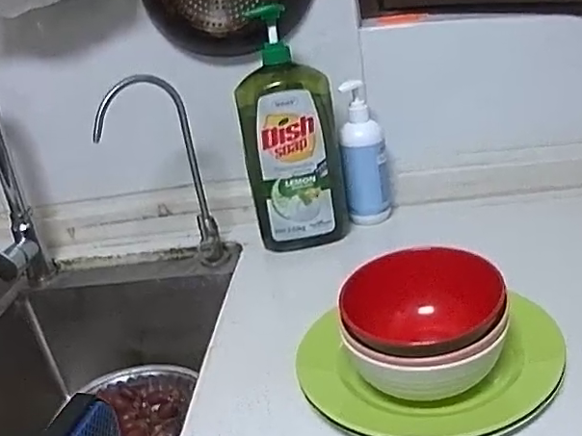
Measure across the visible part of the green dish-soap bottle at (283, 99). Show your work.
Real size: about 27.4 cm
Opposite edges: (268, 4), (308, 247)
Size in the image = sqrt((308 - 268)^2 + (247 - 4)^2) = 246 px
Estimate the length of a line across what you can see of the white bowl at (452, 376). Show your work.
Real size: about 9.2 cm
Opposite edges: (360, 372), (498, 360)
Size in the image = sqrt((498 - 360)^2 + (372 - 360)^2) = 139 px
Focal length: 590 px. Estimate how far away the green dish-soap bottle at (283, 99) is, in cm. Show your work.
Depth = focal length * real size / size in the image = 590 * 27.4 / 246 = 65.7 cm
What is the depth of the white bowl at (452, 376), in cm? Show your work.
Depth = focal length * real size / size in the image = 590 * 9.2 / 139 = 39.1 cm
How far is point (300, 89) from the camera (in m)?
0.605
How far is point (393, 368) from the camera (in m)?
0.368
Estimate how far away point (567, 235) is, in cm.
63.7
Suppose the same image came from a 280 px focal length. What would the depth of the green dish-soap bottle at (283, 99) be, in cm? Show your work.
Depth = focal length * real size / size in the image = 280 * 27.4 / 246 = 31.2 cm
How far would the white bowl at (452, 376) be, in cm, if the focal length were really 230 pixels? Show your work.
Depth = focal length * real size / size in the image = 230 * 9.2 / 139 = 15.2 cm
